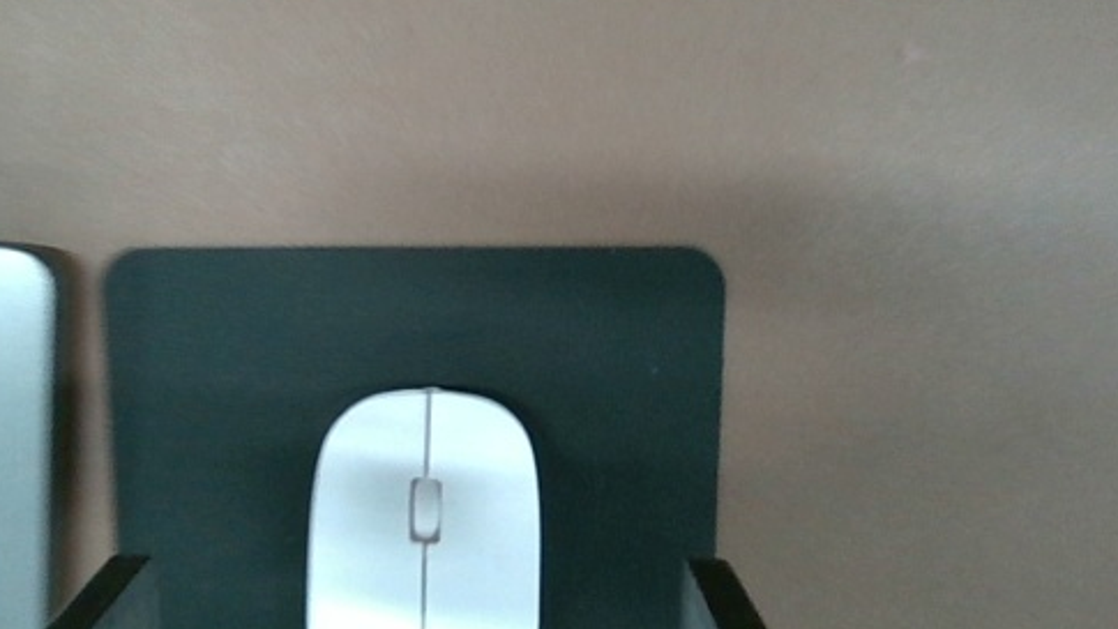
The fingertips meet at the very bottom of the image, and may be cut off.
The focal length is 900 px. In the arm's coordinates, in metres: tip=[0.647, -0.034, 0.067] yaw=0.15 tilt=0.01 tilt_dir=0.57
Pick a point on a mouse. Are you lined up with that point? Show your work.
Mouse: pixel (425, 501)
Going straight down, the gripper lands at: (432, 497)
Offset right in the picture ≈ -0.002 m
Offset up in the picture ≈ -0.002 m
Picture right, in the arm's axes = (cos(yaw), sin(yaw)) = (cos(0.15), sin(0.15)) = (0.989, 0.149)
Picture up, in the arm's axes = (-sin(yaw), cos(yaw)) = (-0.149, 0.989)
Move = offset right * picture right + offset up * picture up = -0.002 * (0.989, 0.149) + (-0.002) * (-0.149, 0.989) = (-0.002, -0.002) m
New position = tip + move = (0.647, -0.034) + (-0.002, -0.002) = (0.645, -0.036) m
Distance to move = sqrt((-0.002)^2 + (-0.002)^2) = 0.003 m
Lined up (within 0.02 m)? 0.003 < 0.02, so yes
